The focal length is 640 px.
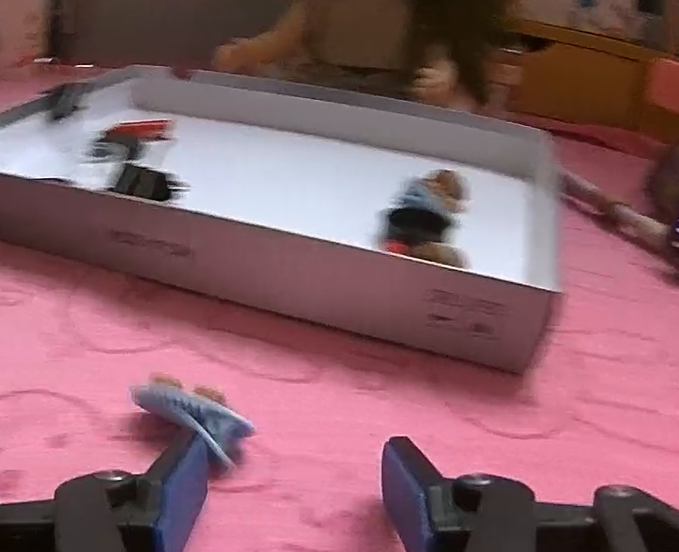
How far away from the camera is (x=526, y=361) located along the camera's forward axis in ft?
0.733

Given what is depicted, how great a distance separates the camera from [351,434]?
194mm

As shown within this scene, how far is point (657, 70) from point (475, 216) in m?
0.200

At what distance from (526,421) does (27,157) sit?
1.012ft

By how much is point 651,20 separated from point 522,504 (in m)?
0.554

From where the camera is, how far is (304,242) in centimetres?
22.6

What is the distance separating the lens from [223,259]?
23.8 cm

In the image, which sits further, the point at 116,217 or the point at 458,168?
the point at 458,168

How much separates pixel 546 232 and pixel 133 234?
182mm

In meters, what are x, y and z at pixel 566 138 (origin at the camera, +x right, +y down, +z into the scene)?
(0.198, -0.119, 0.532)

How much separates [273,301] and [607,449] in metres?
0.131

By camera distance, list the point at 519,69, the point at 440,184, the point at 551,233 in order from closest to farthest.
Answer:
the point at 551,233, the point at 440,184, the point at 519,69

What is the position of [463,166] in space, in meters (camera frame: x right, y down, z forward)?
(0.081, -0.071, 0.415)

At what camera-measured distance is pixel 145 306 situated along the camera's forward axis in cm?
23.9

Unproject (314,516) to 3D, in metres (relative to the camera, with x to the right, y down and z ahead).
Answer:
(-0.006, 0.064, 0.164)

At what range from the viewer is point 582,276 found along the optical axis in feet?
0.995

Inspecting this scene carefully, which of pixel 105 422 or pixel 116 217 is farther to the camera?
pixel 116 217

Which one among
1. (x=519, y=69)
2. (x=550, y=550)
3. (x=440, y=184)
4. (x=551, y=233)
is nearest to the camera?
(x=550, y=550)

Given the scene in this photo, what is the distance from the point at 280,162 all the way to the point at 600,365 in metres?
0.226

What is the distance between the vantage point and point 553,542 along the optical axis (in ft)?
0.293

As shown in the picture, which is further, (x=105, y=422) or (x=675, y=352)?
(x=675, y=352)

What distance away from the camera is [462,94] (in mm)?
478

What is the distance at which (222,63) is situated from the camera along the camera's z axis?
1.524 ft
